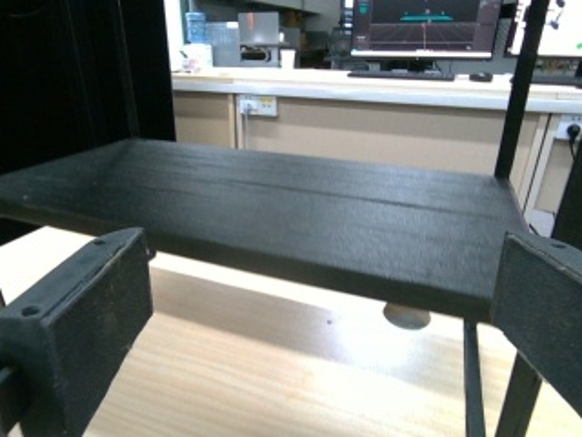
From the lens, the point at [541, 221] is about 1.3 metres away.
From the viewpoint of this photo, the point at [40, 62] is 1.2 metres away.
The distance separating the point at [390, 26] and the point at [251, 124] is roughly 0.8 metres.
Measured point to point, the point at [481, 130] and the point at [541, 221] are 0.4 metres apart.
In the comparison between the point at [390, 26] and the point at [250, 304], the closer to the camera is the point at [250, 304].
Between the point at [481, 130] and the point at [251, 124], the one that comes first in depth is the point at [481, 130].
